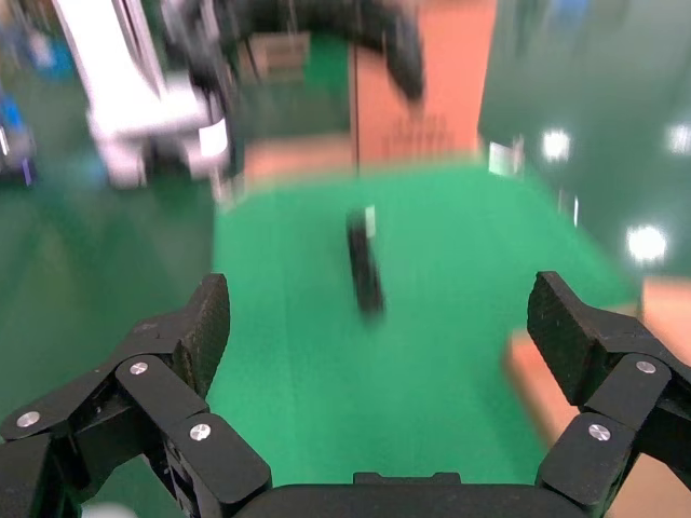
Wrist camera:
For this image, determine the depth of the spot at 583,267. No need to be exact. roughly 25 inches
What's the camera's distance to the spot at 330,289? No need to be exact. roughly 25 inches
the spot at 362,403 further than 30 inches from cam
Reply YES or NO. NO
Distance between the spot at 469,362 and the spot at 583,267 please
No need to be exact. roughly 9 inches
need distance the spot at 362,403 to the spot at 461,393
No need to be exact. roughly 4 inches
